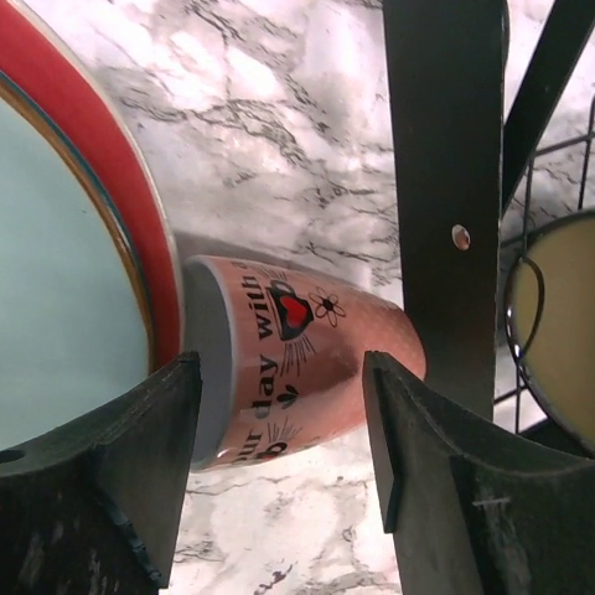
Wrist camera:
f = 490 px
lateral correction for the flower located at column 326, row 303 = Right.
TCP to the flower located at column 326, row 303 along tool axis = 0.019 meters.
